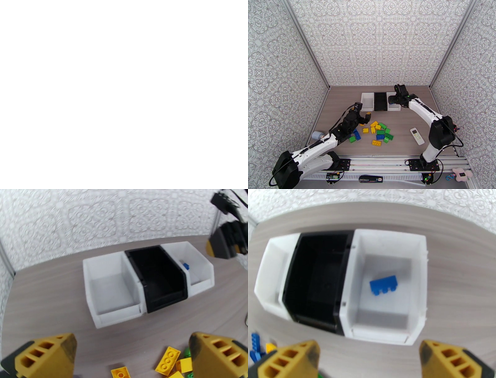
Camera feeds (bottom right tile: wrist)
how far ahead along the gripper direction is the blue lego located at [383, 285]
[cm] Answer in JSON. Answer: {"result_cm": 14.1}
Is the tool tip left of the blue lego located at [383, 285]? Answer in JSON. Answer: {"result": true}
